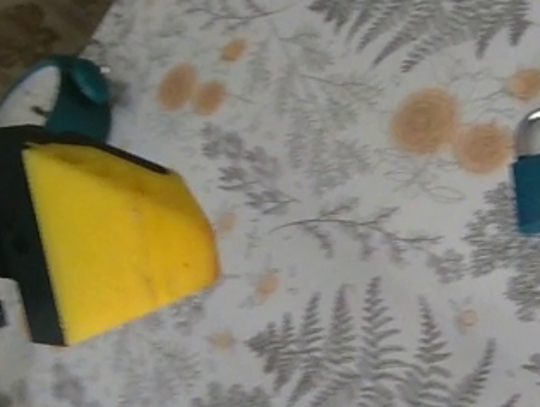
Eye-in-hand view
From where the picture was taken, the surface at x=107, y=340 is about 18.3 in away.
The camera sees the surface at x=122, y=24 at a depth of 23.5 in.
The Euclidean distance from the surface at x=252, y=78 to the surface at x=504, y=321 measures 9.8 in.
